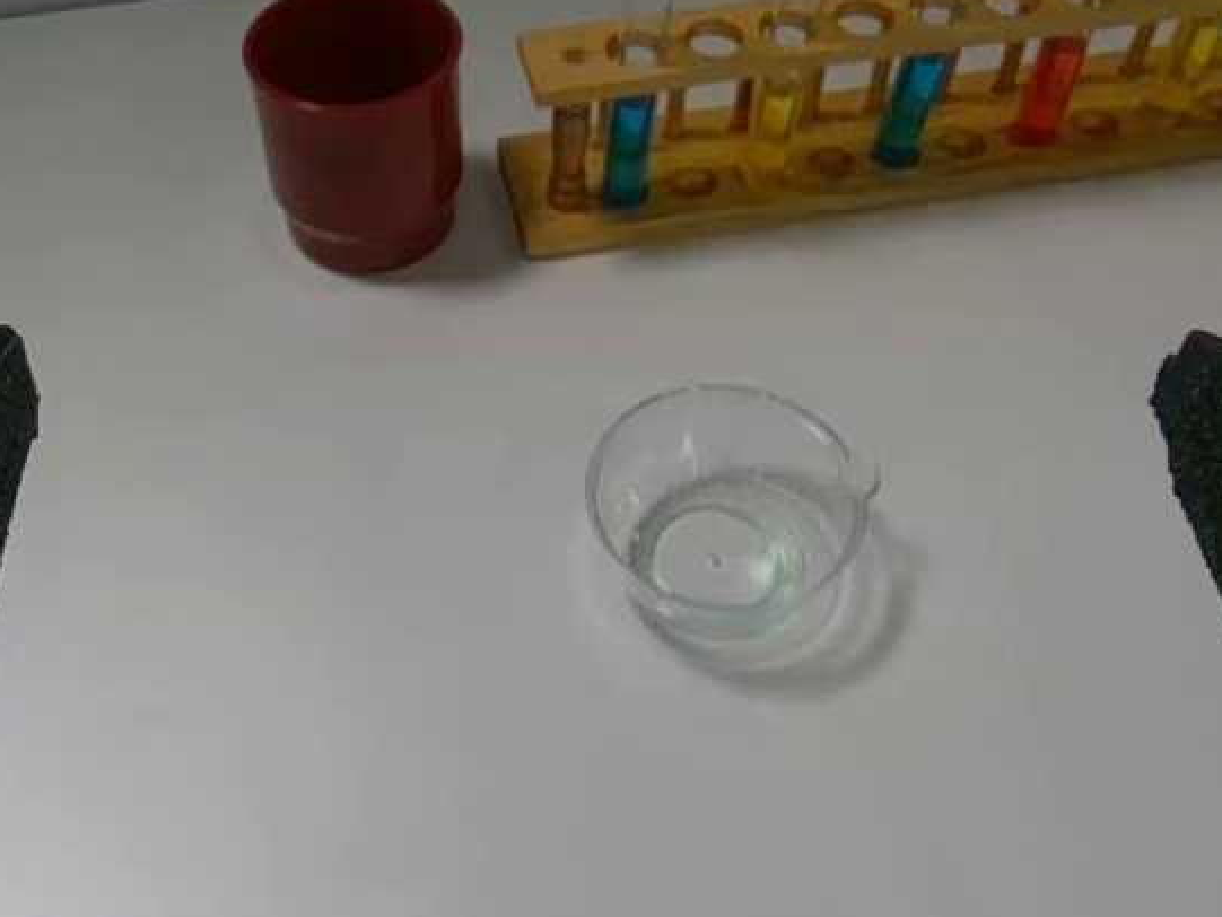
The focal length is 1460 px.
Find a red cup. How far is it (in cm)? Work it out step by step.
Pixel: (348, 39)
Opposite edges: (265, 146), (454, 104)
Span in pixels = √((454 - 265)² + (146 - 104)²) = 194 px
Physical span ≈ 7.2 cm
Depth = focal length × physical span / span in pixels = 1460 × 7.2 / 194 = 54.2 cm
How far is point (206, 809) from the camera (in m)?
0.443
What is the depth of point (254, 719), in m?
0.461
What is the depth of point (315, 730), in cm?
45.8
